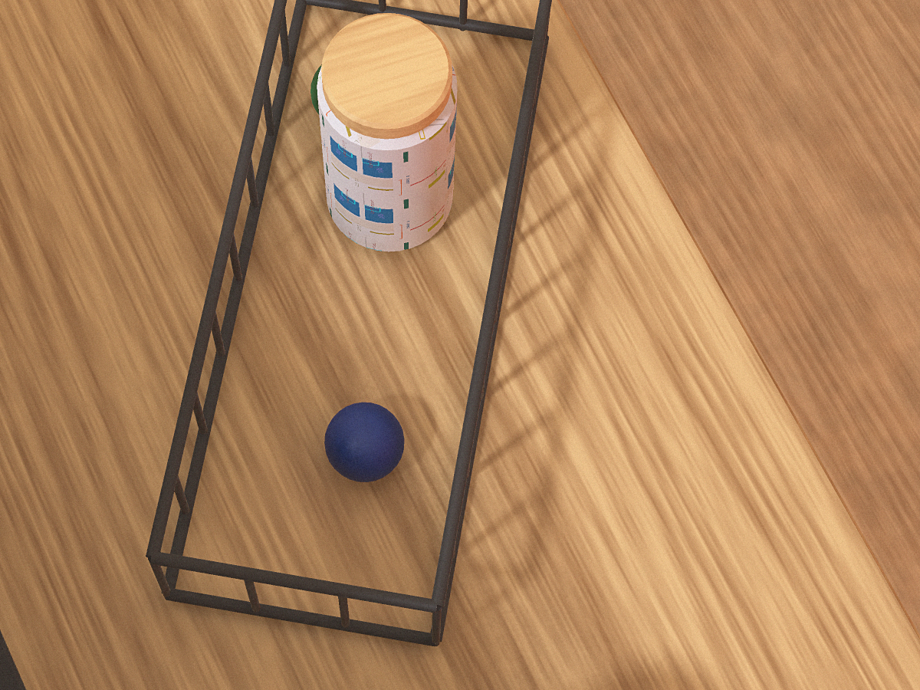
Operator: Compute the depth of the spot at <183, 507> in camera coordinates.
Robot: The z-distance from the camera to the spot at <183, 507> is 1.141 meters.
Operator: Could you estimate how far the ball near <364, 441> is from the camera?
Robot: The distance between the lens and the ball near <364, 441> is 1.133 meters.
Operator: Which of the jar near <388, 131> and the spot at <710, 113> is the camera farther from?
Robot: Of the jar near <388, 131> and the spot at <710, 113>, the one farther from the camera is the spot at <710, 113>.
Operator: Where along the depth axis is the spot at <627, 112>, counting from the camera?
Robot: The distance between the lens and the spot at <627, 112> is 2.196 meters.
